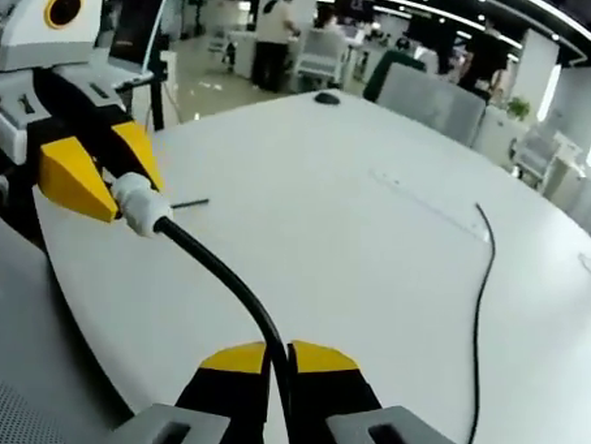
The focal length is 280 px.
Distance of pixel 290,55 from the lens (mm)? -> 3086 millimetres.
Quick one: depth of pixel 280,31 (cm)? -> 281.7 centimetres.
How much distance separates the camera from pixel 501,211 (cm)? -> 58.8 centimetres.
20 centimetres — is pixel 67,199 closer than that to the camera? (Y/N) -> Y.
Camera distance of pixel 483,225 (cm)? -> 51.5 centimetres.
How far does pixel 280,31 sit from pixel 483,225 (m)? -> 3.341 metres.
